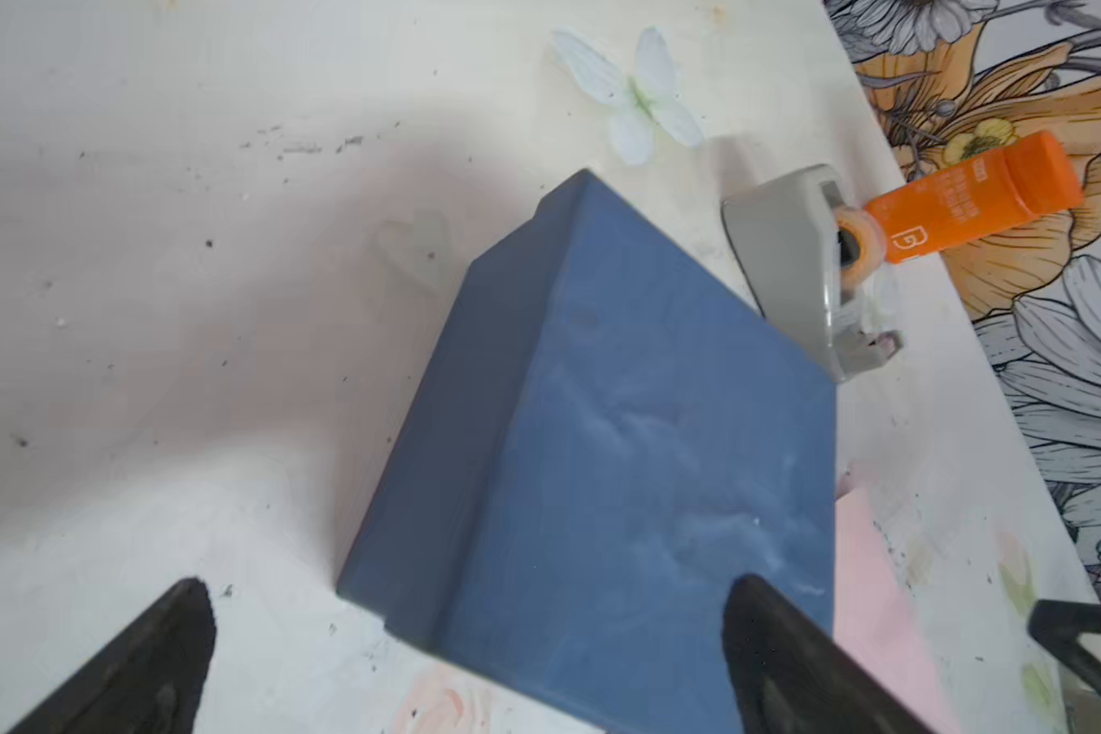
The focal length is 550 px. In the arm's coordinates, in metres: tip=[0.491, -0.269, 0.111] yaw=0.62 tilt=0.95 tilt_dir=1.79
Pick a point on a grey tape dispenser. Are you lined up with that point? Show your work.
Grey tape dispenser: pixel (801, 269)
Going straight down, the gripper lands at: (401, 601)
Error right in the picture ~ 0.248 m
Error up in the picture ~ 0.141 m
Picture right, in the arm's axes = (cos(yaw), sin(yaw)) = (cos(0.62), sin(0.62)) = (0.814, 0.581)
Picture up, in the arm's axes = (-sin(yaw), cos(yaw)) = (-0.581, 0.814)
Move = error right * picture right + error up * picture up = 0.248 * (0.814, 0.581) + 0.141 * (-0.581, 0.814) = (0.120, 0.259) m
New position = tip + move = (0.491, -0.269) + (0.120, 0.259) = (0.611, -0.010) m
Length of the move = sqrt(0.120**2 + 0.259**2) = 0.285 m
Lined up (within 0.02 m)? 0.285 >= 0.02, so no
